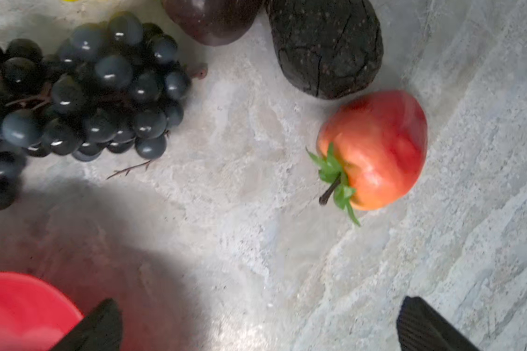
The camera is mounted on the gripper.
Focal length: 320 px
**Question:** Find the true width of the toy fruit near (x=373, y=138).
A. 25 mm
B. 68 mm
C. 41 mm
D. 114 mm
**Answer:** B

**Question:** depth of the toy fruit near (x=373, y=138)
A. 93 mm
B. 167 mm
C. 300 mm
**Answer:** B

